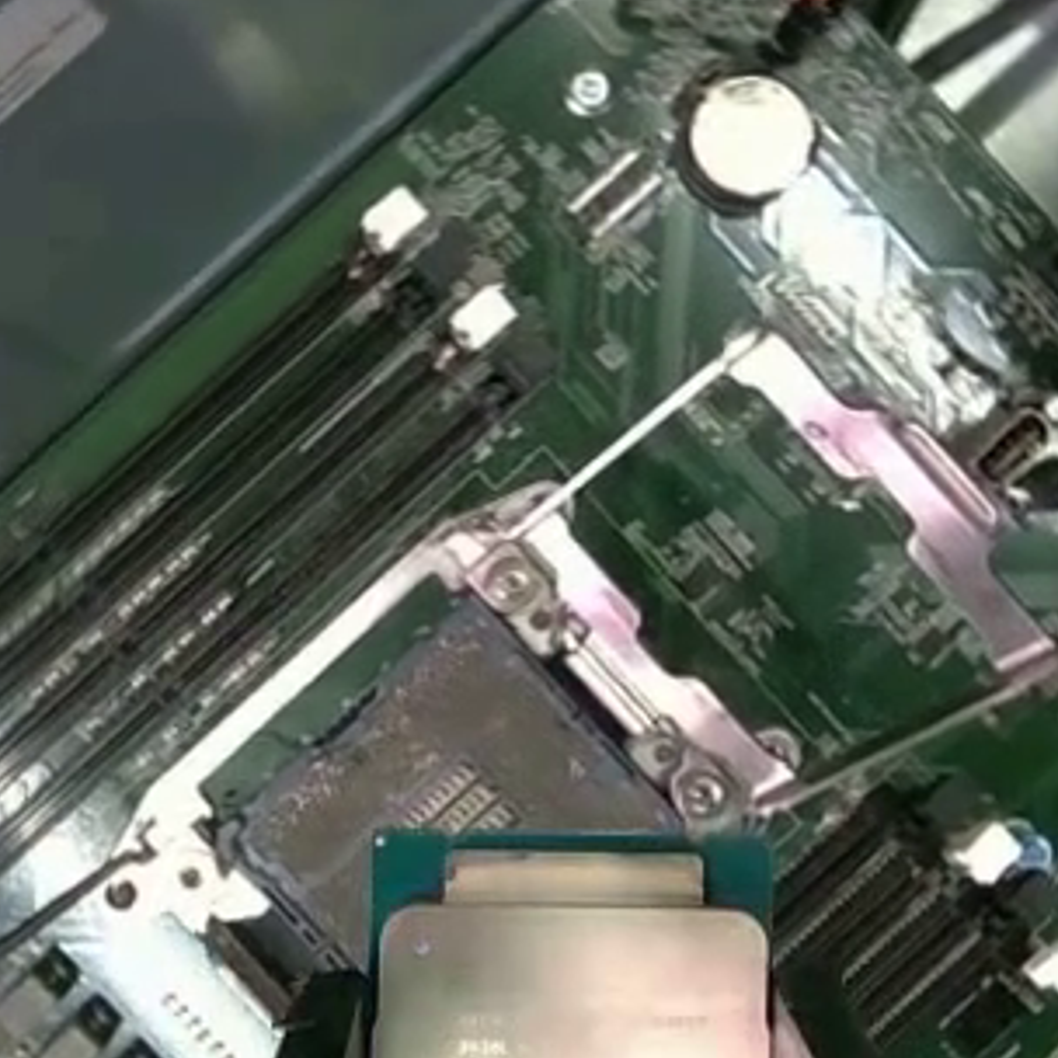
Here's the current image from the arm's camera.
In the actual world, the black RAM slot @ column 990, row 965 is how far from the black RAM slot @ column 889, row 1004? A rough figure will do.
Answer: 2 centimetres
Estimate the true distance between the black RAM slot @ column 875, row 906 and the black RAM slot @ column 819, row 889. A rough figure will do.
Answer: 1 centimetre
